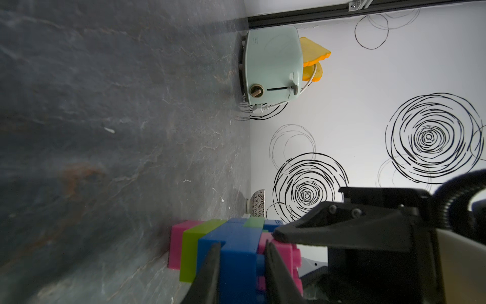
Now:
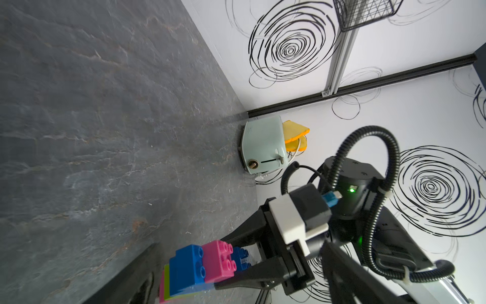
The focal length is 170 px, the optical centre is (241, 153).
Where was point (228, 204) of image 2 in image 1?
[229, 140]
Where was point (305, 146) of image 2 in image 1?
[320, 75]
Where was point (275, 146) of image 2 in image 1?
[290, 68]
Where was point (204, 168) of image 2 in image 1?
[204, 80]
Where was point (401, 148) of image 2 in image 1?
[415, 93]
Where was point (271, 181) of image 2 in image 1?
[266, 117]
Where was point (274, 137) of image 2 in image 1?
[290, 57]
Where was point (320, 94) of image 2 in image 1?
[347, 6]
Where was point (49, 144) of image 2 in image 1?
out of view
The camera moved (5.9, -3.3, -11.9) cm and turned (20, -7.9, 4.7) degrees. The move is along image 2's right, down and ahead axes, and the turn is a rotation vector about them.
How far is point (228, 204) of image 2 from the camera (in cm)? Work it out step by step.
Same point in image 1: (229, 140)
Lens distortion: small
Corrected for the turn = (229, 140) rotated by (-20, 7.9, -4.7) degrees = (254, 201)
Shift in x = 254 - 228 = 26 px
Pixels from centre = 254 - 241 = 13 px
Depth = (focal length × move right - pixels from centre × move ahead) / shift = (170 × 5.9 - 13 × (-11.9)) / 26 = (1003 - (-154.7)) / 26 = 1157.7 / 26 = 44.5 cm
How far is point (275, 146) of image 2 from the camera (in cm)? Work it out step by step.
Same point in image 1: (290, 68)
Lens distortion: small, but non-square pixels can throw off triangulation
Depth by eye ≈ 57.3 cm
